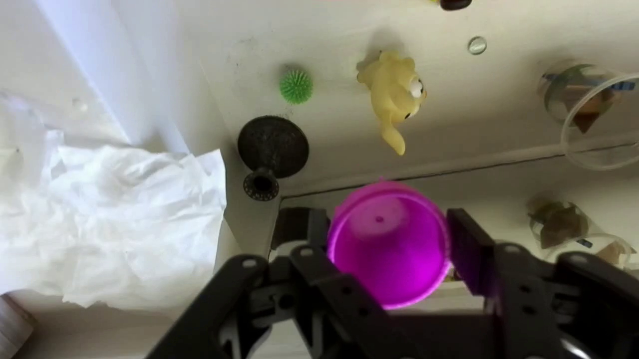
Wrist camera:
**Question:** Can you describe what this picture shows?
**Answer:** A black robotic gripper is at a bright pink cup above a pale surface with a yellow animal figurine, a green spiky ball, a dark object, clear containers and crumpled white paper.

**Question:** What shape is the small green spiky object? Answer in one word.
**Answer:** Round

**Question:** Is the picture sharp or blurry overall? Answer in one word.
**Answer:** Blurry

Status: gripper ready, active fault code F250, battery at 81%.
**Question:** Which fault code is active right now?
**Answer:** The active fault code is F250.

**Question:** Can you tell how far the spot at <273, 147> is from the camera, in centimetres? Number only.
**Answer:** 47.3

